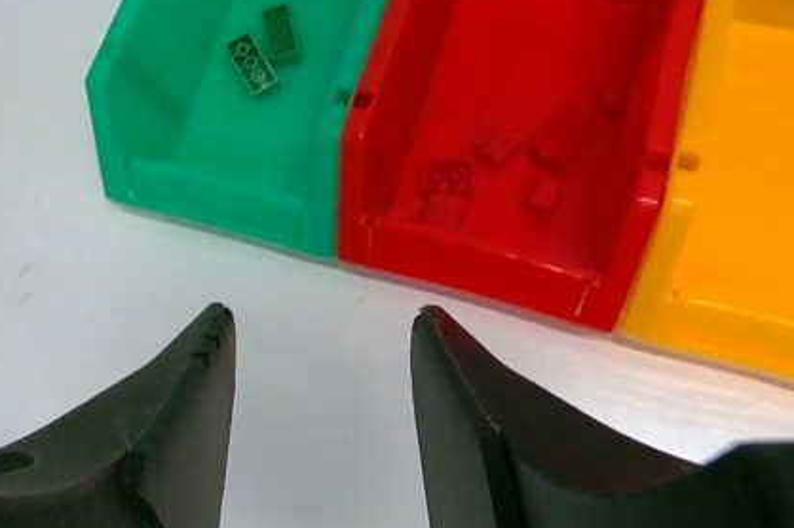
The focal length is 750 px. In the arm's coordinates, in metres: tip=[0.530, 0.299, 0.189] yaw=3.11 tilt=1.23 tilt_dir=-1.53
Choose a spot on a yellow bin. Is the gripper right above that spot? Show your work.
Yellow bin: pixel (789, 257)
Going straight down, the gripper lands at: (421, 421)
Gap right in the image ≈ 0.163 m
Gap up in the image ≈ 0.062 m
Image right, in the arm's axes = (cos(yaw), sin(yaw)) = (cos(3.11), sin(3.11)) = (-1.000, 0.032)
Image up, in the arm's axes = (-sin(yaw), cos(yaw)) = (-0.032, -1.000)
Move = gap right × image right + gap up × image up = 0.163 × (-1.000, 0.032) + 0.062 × (-0.032, -1.000) = (-0.165, -0.057) m
Target = tip + move = (0.530, 0.299) + (-0.165, -0.057) = (0.365, 0.242) m
Length of the move = √((-0.165)² + (-0.057)²) = 0.175 m
Lined up (within 0.02 m)? 0.175 ≥ 0.02, so no
